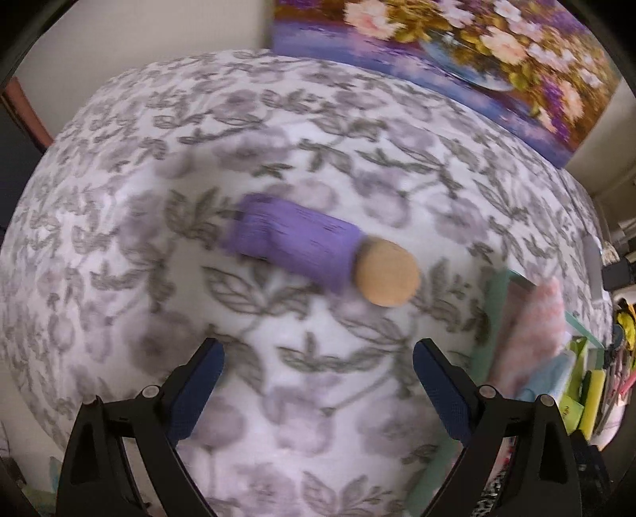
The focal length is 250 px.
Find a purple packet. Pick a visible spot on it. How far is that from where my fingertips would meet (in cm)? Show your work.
Where the fingertips would meet: pixel (316, 337), depth ~ 13.1 cm
Purple packet: pixel (314, 245), depth ~ 16.1 cm
Ahead = object depth - fingertip depth = 16.1 - 13.1 = 3.0 cm
Right of the fingertips ~ -0.1 cm
Down from the fingertips ~ -5.3 cm
Distance = sqrt(ahead**2 + right**2 + down**2) = sqrt(3.0**2 + (-0.1)**2 + (-5.3)**2) = 6.1 cm
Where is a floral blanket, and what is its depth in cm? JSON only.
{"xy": [118, 277], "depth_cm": 17.3}
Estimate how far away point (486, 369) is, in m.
0.142
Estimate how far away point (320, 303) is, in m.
0.180
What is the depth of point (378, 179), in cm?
21.3
